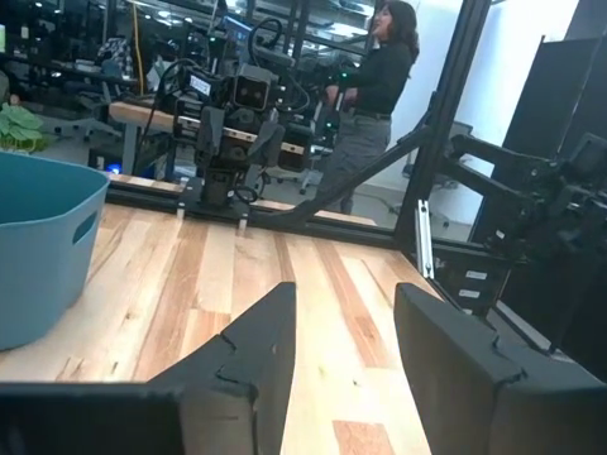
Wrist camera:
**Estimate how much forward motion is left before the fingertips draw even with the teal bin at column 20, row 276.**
Still 176 millimetres.

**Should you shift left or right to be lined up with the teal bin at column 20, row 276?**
Left for the teal bin at column 20, row 276.

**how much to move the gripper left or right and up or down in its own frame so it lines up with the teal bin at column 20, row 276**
Move the gripper 228 millimetres left and 79 millimetres down.

